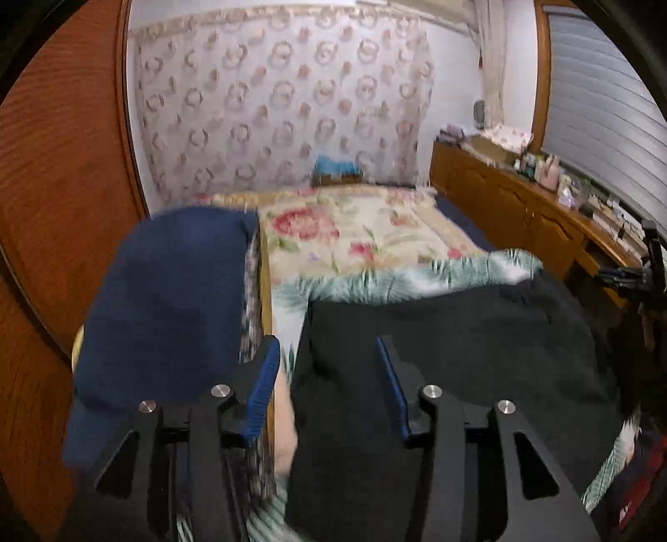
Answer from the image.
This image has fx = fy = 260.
Where in the image can you see a cluttered wooden dresser?
x=521, y=200
Work out how far the floral bedspread @ x=354, y=225 is from the camera's viewpoint. Reply in plain English.
Close to 107.8 centimetres.
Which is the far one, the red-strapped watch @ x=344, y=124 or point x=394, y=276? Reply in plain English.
I don't see any red-strapped watch in this image.
